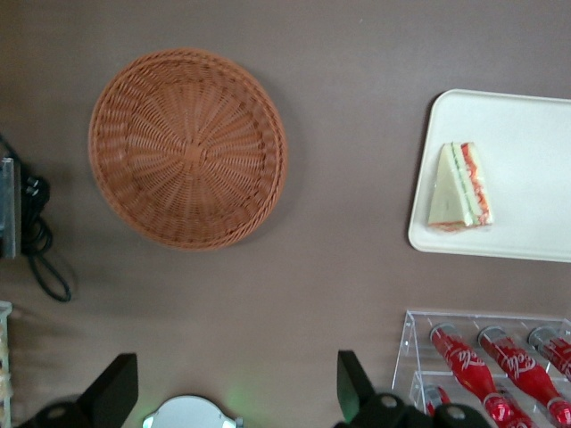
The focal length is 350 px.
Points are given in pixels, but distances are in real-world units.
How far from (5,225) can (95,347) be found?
0.29 m

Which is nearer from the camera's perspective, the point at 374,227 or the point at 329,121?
the point at 329,121

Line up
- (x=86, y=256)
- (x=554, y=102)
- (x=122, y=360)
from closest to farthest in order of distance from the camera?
(x=122, y=360), (x=554, y=102), (x=86, y=256)

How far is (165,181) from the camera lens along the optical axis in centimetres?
56.0

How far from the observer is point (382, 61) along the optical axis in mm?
523

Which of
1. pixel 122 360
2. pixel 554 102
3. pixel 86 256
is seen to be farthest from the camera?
pixel 86 256

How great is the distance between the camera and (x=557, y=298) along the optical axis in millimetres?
636

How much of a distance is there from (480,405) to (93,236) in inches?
32.17

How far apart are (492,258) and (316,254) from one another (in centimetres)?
31.5

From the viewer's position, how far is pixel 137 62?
468 millimetres

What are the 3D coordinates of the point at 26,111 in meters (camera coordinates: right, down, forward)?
(-0.413, -0.170, 0.543)

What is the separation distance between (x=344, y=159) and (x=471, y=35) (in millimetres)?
258

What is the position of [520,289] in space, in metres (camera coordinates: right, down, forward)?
(0.428, 0.130, 0.632)

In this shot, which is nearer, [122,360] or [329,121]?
[122,360]

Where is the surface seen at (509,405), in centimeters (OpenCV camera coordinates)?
(32.8, 27.6, 50.9)

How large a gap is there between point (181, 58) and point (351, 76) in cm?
25.0

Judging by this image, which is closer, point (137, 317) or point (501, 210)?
point (501, 210)

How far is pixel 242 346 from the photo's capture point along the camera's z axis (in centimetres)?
66.8

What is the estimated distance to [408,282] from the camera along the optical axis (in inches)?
24.73

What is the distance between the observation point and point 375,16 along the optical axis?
1.657ft

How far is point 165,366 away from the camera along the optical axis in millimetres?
681

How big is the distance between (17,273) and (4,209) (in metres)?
0.17

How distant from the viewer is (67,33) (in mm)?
511
